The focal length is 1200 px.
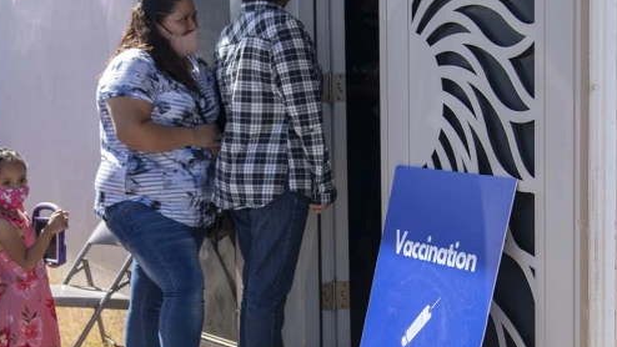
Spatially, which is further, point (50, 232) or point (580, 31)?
point (50, 232)

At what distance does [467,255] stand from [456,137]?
1.47 ft

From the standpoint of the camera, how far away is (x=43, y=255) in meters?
4.72

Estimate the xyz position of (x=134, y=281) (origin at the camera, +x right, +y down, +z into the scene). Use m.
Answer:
(-0.75, 0.46, 5.13)

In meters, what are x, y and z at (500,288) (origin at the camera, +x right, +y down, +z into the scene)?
(0.63, 0.38, 4.01)

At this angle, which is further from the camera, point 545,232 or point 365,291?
point 365,291

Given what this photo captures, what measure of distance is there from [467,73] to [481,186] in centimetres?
40

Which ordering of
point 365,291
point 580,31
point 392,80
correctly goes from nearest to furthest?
point 580,31
point 392,80
point 365,291

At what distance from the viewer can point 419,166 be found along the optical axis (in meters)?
4.31

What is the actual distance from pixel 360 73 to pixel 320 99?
39.5 inches

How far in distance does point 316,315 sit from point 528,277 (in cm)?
170

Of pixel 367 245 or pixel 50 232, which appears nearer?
pixel 50 232

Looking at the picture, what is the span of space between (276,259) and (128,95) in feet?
2.92

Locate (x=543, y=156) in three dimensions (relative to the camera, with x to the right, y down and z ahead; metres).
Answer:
(0.72, -0.05, 3.73)

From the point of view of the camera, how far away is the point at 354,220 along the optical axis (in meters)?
5.98

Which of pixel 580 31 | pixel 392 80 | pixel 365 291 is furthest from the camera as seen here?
pixel 365 291

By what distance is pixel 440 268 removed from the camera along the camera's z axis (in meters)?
4.03

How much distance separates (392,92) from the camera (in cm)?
443

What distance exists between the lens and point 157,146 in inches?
187

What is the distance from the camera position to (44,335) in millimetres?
4838

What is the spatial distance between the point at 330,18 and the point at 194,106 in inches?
30.5

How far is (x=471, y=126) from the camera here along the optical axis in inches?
160

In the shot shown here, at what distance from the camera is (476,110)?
4.02 m
